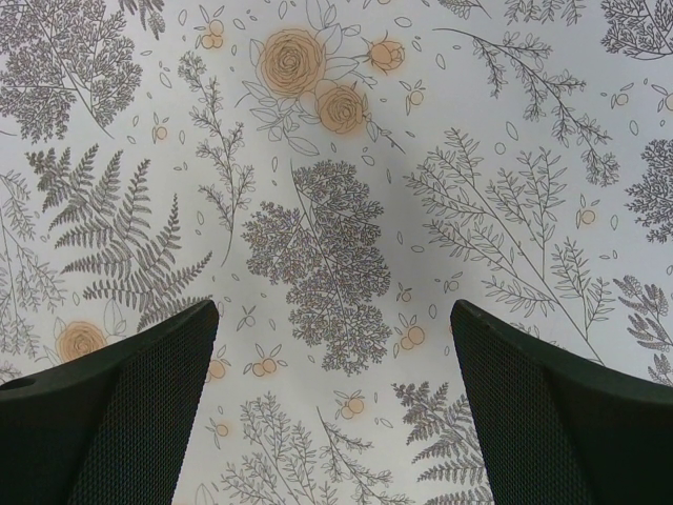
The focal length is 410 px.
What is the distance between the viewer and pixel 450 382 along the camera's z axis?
25.1 cm

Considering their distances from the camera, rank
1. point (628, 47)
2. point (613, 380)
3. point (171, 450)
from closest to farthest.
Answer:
point (613, 380) < point (171, 450) < point (628, 47)

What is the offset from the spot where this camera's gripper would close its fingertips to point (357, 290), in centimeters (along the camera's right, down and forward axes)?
(1.4, 0.1, 10.4)

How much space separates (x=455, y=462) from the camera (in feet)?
0.841

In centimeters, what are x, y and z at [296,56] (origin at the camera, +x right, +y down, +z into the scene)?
(-2.4, -11.8, 24.2)

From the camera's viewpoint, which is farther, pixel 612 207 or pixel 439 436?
pixel 439 436

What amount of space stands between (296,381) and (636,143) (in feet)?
0.787

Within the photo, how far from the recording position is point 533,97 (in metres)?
0.226

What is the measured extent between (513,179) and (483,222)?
2.9 centimetres

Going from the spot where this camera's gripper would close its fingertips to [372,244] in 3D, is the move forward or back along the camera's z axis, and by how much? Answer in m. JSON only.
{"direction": "forward", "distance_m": 0.099}

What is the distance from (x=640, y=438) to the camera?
2.23 inches

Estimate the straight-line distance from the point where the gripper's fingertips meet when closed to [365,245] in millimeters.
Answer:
105

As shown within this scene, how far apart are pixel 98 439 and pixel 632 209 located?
0.861ft

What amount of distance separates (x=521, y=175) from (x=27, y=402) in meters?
0.237

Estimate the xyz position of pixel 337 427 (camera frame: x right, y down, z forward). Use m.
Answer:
(0.000, 0.110, 0.265)

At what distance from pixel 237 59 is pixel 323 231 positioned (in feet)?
0.381

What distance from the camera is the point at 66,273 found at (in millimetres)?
281

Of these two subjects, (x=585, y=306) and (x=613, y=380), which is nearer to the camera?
(x=613, y=380)

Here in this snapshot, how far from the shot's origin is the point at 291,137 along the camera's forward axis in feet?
0.813

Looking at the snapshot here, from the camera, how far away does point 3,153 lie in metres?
0.277

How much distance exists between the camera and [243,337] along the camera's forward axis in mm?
267

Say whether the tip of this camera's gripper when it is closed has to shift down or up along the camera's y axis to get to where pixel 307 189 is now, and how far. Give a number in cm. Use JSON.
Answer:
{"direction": "up", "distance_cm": 6.0}

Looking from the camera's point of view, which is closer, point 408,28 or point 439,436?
point 408,28

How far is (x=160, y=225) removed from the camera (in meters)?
0.267

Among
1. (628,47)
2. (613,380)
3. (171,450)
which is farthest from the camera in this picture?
(628,47)

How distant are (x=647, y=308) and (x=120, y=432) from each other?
26.3 centimetres

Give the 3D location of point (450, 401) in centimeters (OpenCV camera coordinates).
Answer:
(7.0, 8.8, 25.2)
